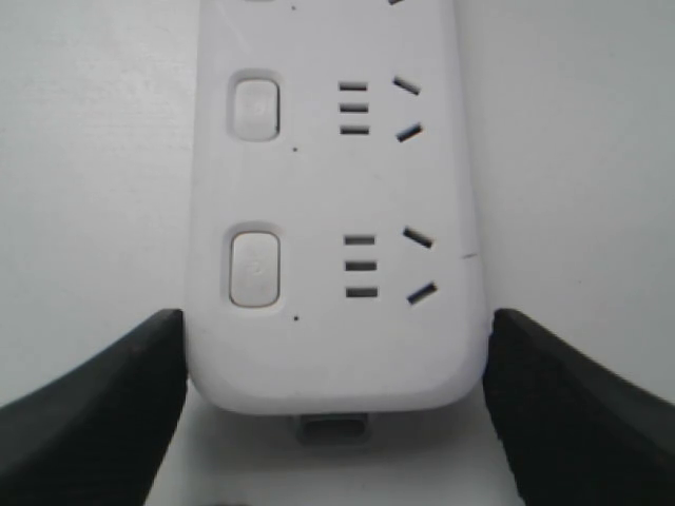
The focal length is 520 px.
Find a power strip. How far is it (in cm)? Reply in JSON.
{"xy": [335, 281], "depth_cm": 12.3}
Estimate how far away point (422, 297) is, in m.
0.123
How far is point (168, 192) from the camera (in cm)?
15.7
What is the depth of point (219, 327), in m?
0.118
